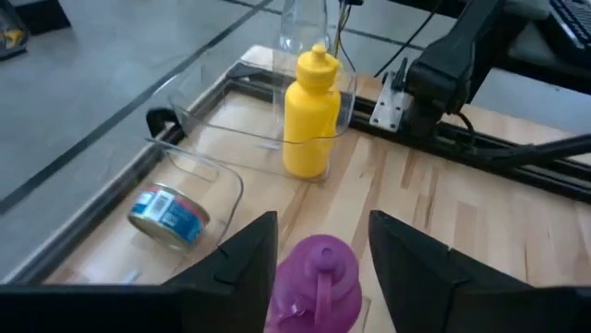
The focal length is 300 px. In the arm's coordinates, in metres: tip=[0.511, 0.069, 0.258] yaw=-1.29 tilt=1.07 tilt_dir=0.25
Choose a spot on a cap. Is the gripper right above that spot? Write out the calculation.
Cap: pixel (321, 252)
Spot straight below the gripper: (304, 310)
Gap right in the picture ≈ 0.008 m
Gap up in the picture ≈ 0.026 m
Picture right, in the arm's axes = (cos(yaw), sin(yaw)) = (cos(-1.29), sin(-1.29)) = (0.277, -0.961)
Picture up, in the arm's axes = (-sin(yaw), cos(yaw)) = (0.961, 0.277)
Move = gap right · picture right + gap up · picture up = 0.008 · (0.277, -0.961) + 0.026 · (0.961, 0.277) = (0.027, 0.000) m
Goal = tip + move = (0.511, 0.069) + (0.027, 0.000) = (0.538, 0.069) m
Length of the move = √(0.027² + 0.000²) = 0.027 m
Lined up (within 0.02 m)? 0.027 ≥ 0.02, so no
